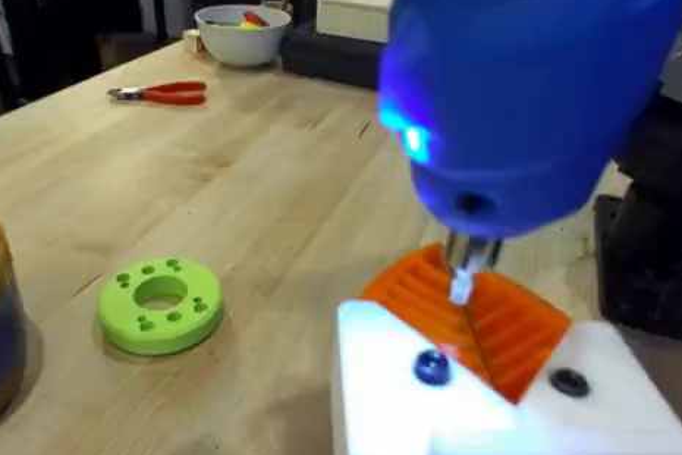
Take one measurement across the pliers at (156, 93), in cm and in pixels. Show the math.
True span ≈ 13.1 cm
Edge pixels: (109, 93), (206, 93)
Span in the image = 206 - 109 = 97 px
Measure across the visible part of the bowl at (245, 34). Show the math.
True span ≈ 13.0 cm
Edge pixels: (200, 35), (283, 35)
Span in the image = 283 - 200 = 83 px
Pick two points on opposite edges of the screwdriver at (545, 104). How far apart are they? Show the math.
True span ≈ 4.0 cm
Edge pixels: (377, 104), (644, 104)
Span in the image = 644 - 377 = 267 px
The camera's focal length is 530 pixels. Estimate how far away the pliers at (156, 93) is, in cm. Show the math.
Distance = focal length · true span / span in the image = 530 · 13.1 / 97 = 71.6 cm
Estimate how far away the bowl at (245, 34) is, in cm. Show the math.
Distance = focal length · true span / span in the image = 530 · 13.0 / 83 = 83.0 cm
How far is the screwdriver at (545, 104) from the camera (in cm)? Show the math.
Distance = focal length · true span / span in the image = 530 · 4.0 / 267 = 7.9 cm
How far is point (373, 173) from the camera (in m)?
0.59
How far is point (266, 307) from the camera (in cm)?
40.9
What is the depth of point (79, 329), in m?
0.38
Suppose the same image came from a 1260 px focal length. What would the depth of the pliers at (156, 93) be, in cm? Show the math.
Distance = focal length · true span / span in the image = 1260 · 13.1 / 97 = 170.2 cm
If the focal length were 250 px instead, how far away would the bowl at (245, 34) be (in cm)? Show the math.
Distance = focal length · true span / span in the image = 250 · 13.0 / 83 = 39.2 cm
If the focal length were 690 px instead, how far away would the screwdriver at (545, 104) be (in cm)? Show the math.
Distance = focal length · true span / span in the image = 690 · 4.0 / 267 = 10.3 cm
